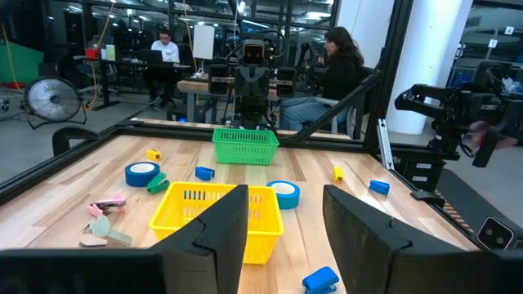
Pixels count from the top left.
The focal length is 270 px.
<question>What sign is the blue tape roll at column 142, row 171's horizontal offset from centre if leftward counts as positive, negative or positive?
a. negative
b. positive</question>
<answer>b. positive</answer>
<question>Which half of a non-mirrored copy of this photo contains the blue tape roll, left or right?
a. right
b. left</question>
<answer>b. left</answer>
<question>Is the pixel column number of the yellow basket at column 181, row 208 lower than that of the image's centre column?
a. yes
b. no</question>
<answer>a. yes</answer>
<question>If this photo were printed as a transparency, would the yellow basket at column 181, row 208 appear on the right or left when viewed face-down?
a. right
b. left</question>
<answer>a. right</answer>
